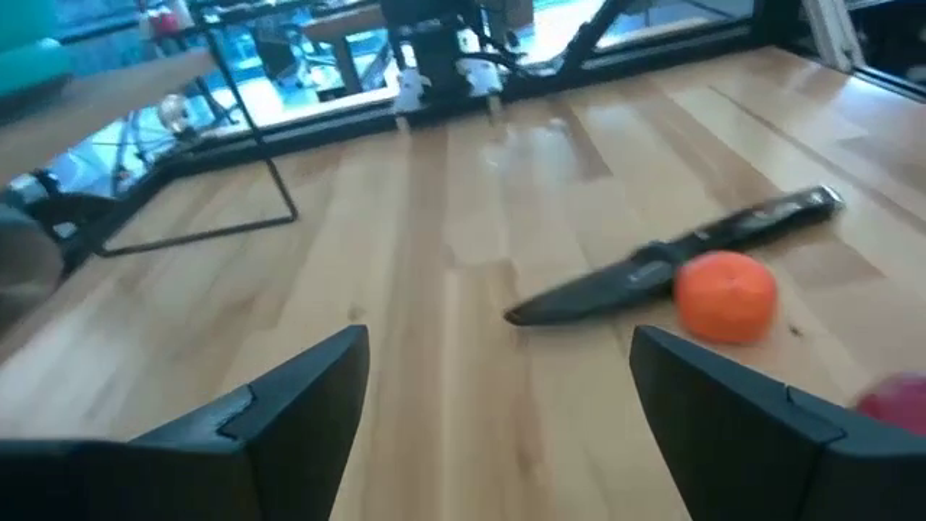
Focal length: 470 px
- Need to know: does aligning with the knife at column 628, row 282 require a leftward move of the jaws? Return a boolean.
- false
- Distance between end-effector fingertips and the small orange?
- 14.0 cm
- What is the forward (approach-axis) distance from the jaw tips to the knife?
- 12.7 cm
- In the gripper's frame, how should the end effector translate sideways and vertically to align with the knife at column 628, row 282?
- right: 7.3 cm; down: 3.5 cm
